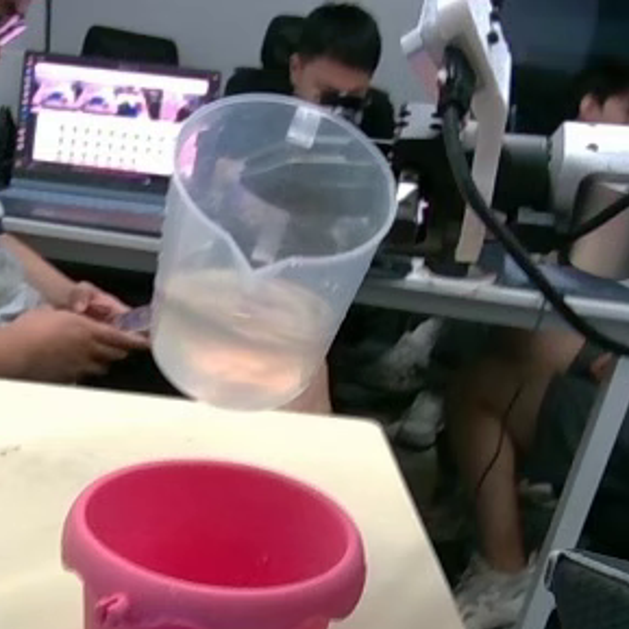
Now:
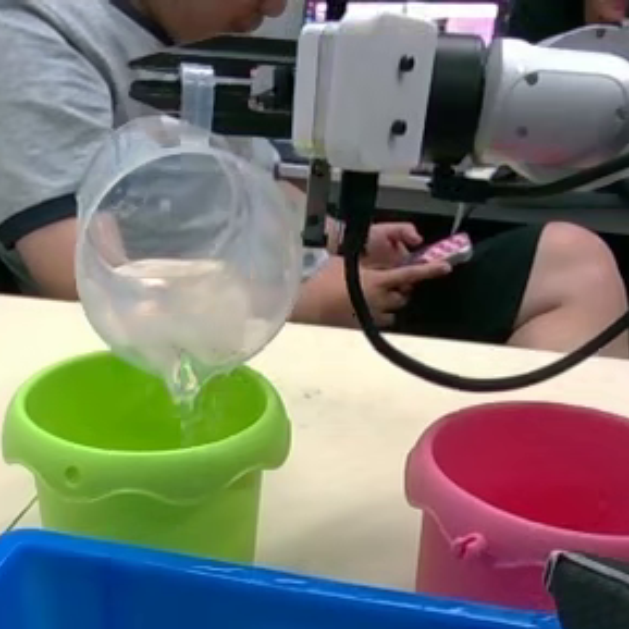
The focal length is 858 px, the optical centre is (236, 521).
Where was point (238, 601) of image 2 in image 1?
out of view
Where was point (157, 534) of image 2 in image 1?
out of view
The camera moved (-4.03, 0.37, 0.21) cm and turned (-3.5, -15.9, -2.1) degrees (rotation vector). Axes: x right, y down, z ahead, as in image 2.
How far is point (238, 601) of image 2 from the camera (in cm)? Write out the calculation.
Match in image 1: out of view, so can't triangulate
Depth: about 28.7 cm
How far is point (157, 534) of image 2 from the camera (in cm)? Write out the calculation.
Match in image 1: out of view, so can't triangulate
Depth: about 33.6 cm
